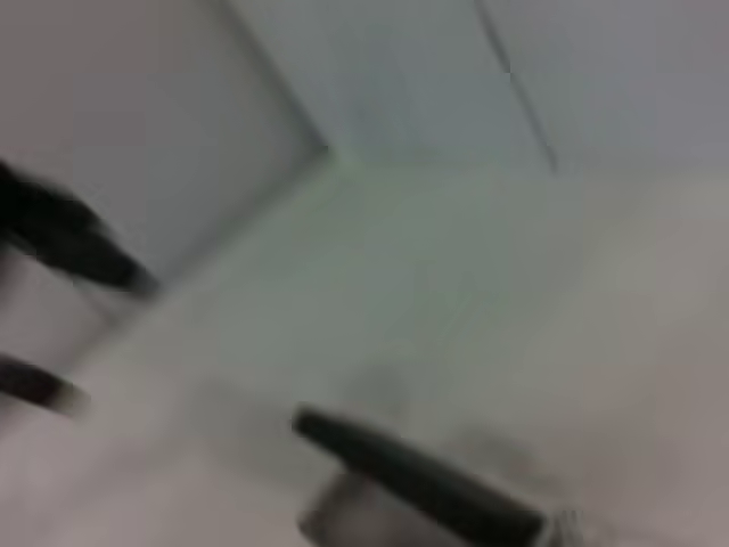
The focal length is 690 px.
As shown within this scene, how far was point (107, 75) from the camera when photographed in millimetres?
808

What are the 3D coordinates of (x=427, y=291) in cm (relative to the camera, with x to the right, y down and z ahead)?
(5.2, 1.4, 64.5)

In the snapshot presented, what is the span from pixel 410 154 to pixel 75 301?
1.508 feet

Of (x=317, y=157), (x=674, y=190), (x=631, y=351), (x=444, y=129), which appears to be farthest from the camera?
(x=317, y=157)

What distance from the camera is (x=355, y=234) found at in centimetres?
82.6

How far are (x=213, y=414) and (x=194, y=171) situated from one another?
363 mm

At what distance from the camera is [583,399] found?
1.474 ft

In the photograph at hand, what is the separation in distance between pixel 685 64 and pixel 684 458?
0.273 meters

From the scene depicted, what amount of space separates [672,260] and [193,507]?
42.0cm

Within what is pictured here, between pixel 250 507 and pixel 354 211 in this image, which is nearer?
pixel 250 507

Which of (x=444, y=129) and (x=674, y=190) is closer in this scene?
(x=674, y=190)

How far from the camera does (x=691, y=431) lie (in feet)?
1.293

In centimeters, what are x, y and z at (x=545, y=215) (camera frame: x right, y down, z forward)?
(16.1, -5.6, 64.5)

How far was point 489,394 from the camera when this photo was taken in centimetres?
49.5

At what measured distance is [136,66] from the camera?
2.704ft

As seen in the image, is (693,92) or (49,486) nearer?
(693,92)

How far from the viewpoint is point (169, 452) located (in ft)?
2.134

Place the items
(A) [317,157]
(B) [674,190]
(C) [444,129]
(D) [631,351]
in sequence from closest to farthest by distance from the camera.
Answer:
(D) [631,351], (B) [674,190], (C) [444,129], (A) [317,157]

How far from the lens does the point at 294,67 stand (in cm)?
85.2

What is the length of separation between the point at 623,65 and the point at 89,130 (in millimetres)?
594

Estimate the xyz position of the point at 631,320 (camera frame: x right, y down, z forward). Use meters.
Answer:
(0.181, 0.031, 0.486)

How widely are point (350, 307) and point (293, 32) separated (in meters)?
0.330

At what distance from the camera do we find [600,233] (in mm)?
583
